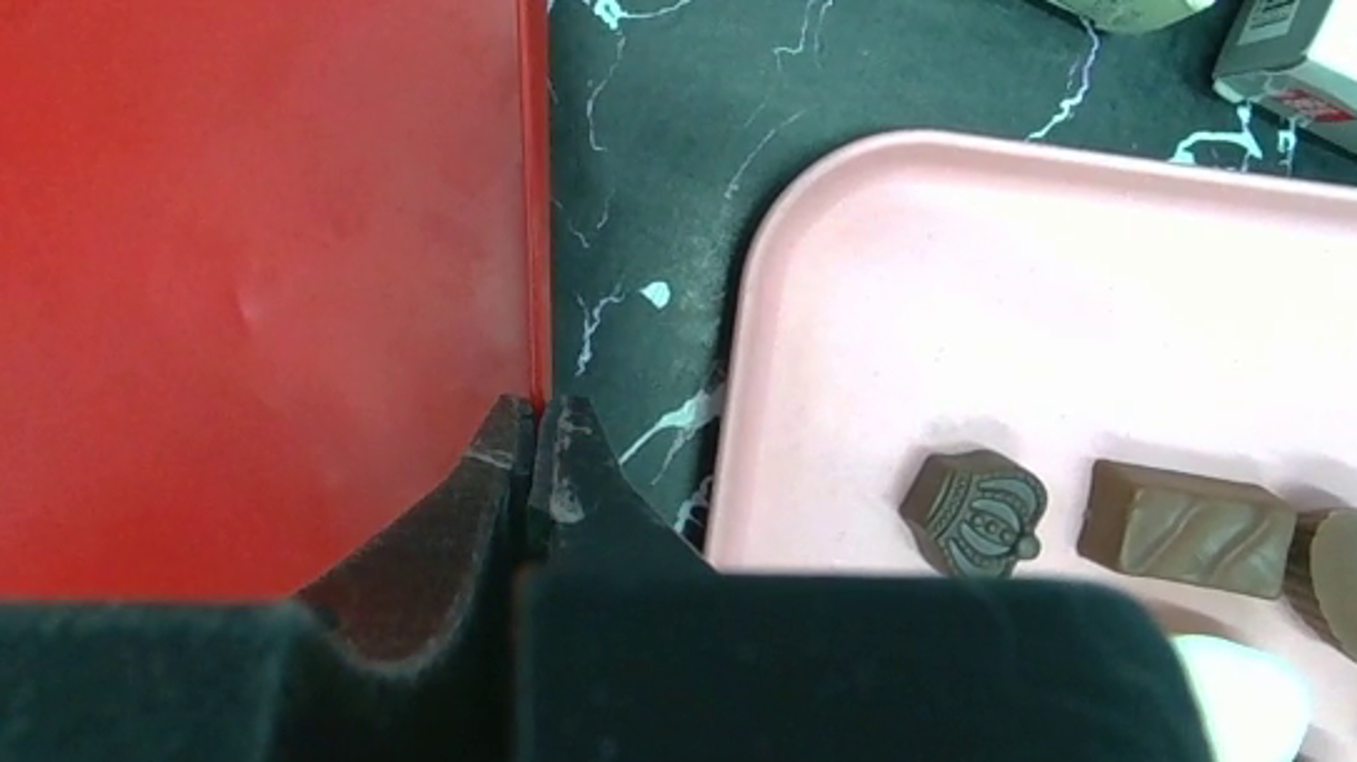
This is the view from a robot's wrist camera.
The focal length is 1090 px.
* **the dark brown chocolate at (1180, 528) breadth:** 2.1 cm
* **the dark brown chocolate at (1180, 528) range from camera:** 20.6 cm
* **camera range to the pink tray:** 21.8 cm
